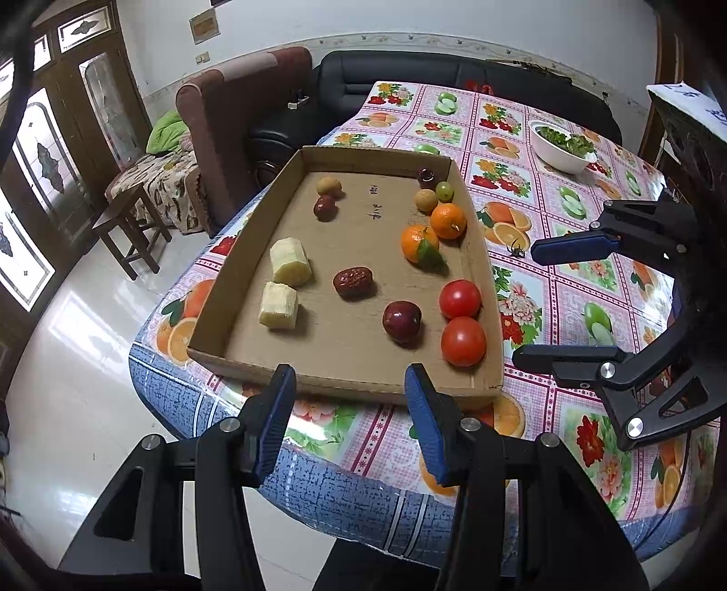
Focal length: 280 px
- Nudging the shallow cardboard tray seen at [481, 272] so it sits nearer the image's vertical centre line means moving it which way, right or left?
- Left
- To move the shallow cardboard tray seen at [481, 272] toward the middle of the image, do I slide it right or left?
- Left
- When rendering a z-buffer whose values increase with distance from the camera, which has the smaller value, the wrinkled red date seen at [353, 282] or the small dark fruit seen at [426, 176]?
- The wrinkled red date
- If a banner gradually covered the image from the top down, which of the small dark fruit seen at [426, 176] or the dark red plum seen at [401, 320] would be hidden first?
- The small dark fruit
